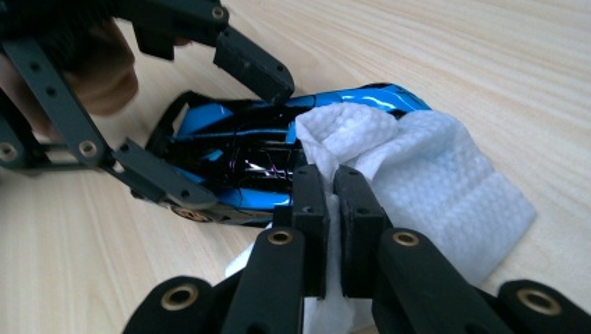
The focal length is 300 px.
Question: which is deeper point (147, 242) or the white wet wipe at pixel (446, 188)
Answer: point (147, 242)

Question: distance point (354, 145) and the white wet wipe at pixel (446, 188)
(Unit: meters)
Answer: 0.033m

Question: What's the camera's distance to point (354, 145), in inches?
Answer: 3.8in

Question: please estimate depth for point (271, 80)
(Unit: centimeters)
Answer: 13.9cm

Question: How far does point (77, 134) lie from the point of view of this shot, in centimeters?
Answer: 10.6cm

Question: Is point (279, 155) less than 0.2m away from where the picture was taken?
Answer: yes

